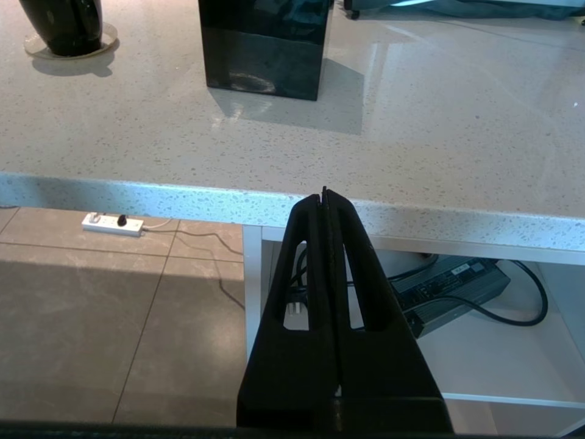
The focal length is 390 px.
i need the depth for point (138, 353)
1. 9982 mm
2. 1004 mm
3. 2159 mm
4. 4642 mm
2
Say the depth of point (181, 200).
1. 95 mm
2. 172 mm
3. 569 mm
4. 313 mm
4
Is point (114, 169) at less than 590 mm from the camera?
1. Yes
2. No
1
